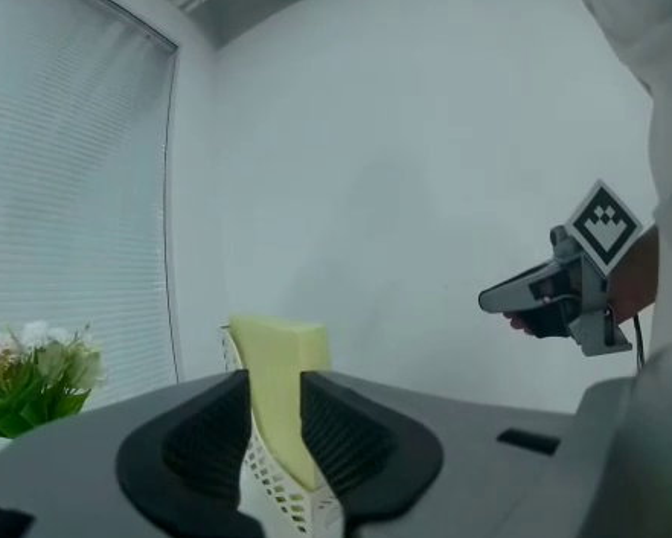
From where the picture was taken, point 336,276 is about 0.811 metres away.
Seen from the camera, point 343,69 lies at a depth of 0.825 metres.
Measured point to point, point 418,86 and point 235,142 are 0.835 metres apart.
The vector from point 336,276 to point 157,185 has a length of 0.749 metres.
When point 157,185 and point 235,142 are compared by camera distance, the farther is point 235,142.
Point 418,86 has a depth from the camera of 0.746 metres.
